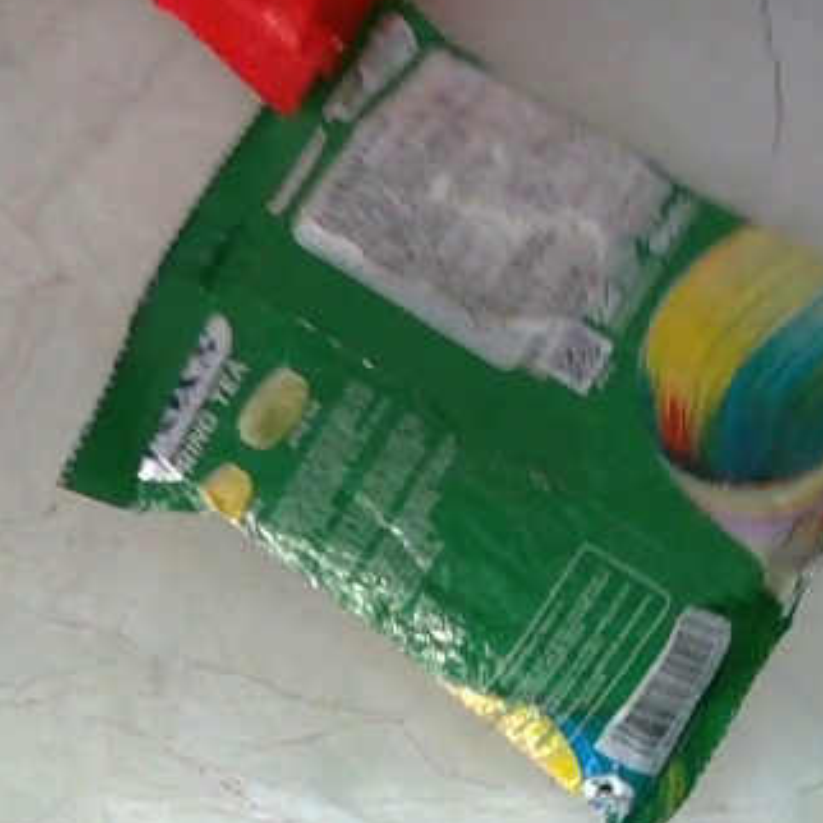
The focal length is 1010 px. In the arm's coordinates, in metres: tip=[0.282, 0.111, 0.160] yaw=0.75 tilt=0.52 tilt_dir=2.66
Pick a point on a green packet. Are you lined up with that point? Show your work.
Green packet: pixel (543, 410)
Spot straight below the gripper: (550, 522)
Offset right in the image ≈ -0.001 m
Offset up in the image ≈ 0.022 m
Image right, in the arm's axes = (cos(yaw), sin(yaw)) = (cos(0.75), sin(0.75)) = (0.732, 0.682)
Image up, in the arm's axes = (-sin(yaw), cos(yaw)) = (-0.682, 0.732)
Move = offset right × image right + offset up × image up = -0.001 × (0.732, 0.682) + 0.022 × (-0.682, 0.732) = (-0.016, 0.015) m
Target = tip + move = (0.282, 0.111) + (-0.016, 0.015) = (0.266, 0.126) m
Length of the move = √((-0.016)² + 0.015²) = 0.022 m
Lined up (within 0.02 m)? 0.022 ≥ 0.02, so no
